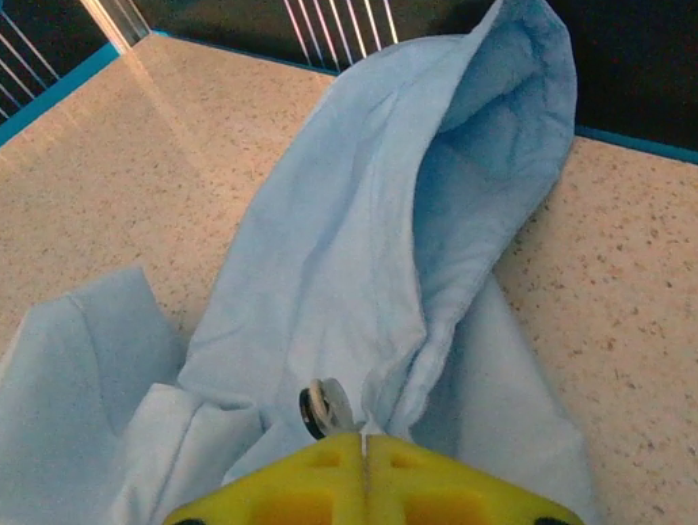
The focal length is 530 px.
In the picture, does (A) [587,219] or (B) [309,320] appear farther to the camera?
(A) [587,219]

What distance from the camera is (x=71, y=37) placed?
628mm

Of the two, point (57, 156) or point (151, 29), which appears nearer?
point (57, 156)

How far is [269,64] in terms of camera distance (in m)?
0.472

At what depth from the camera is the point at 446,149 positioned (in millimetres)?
282

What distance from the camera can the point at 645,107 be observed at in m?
0.285

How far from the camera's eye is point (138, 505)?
0.176 meters

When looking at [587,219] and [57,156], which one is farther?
[57,156]

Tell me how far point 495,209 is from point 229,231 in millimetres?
176

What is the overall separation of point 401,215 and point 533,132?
147 millimetres

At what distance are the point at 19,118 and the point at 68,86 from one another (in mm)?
65

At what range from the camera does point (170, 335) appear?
26.2cm

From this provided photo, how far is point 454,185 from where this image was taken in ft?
0.884

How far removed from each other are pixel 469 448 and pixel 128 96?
0.481 m

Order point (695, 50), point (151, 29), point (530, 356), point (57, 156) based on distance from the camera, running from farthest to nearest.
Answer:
point (151, 29), point (57, 156), point (695, 50), point (530, 356)

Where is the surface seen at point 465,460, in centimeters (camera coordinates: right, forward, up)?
(4.5, 20.2, -7.6)

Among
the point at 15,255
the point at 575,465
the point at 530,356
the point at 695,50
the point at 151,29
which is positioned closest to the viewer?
the point at 575,465

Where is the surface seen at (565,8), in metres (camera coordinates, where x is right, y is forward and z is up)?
(0.115, 0.276, 0.134)

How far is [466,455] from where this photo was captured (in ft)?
0.667

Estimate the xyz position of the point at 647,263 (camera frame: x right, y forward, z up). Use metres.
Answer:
(0.137, 0.240, -0.001)

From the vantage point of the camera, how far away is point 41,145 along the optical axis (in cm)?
52.3

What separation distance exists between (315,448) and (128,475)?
0.132 metres

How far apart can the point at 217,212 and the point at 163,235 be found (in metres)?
0.042
